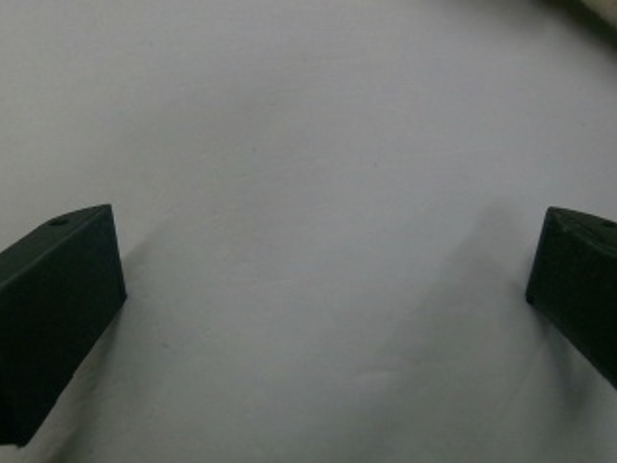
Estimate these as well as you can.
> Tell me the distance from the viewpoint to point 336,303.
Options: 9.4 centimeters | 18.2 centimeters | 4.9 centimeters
9.4 centimeters
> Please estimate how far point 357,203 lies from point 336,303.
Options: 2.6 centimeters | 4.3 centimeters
2.6 centimeters
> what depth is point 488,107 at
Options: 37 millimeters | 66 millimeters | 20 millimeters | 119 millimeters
119 millimeters
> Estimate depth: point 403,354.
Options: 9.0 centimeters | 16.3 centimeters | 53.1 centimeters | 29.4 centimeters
9.0 centimeters
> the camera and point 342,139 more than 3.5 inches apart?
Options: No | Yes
Yes
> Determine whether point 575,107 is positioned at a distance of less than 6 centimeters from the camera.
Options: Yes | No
No
